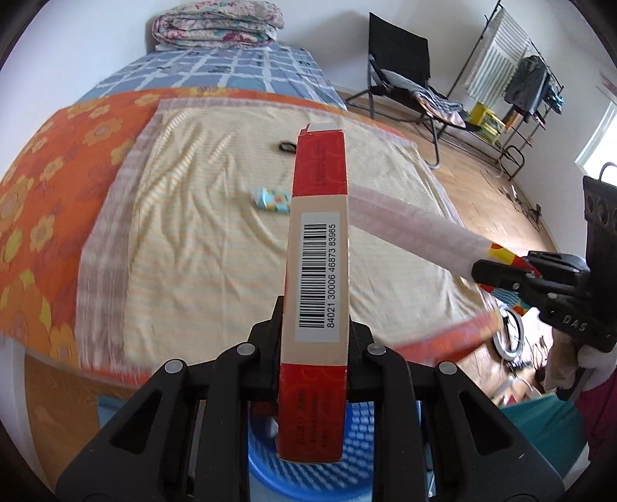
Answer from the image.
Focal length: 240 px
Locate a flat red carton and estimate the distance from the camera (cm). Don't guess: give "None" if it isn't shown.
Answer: (318, 246), 8.1 cm
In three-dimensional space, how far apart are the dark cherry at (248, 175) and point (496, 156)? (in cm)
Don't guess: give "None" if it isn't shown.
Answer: None
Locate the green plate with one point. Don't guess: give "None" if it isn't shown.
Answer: None
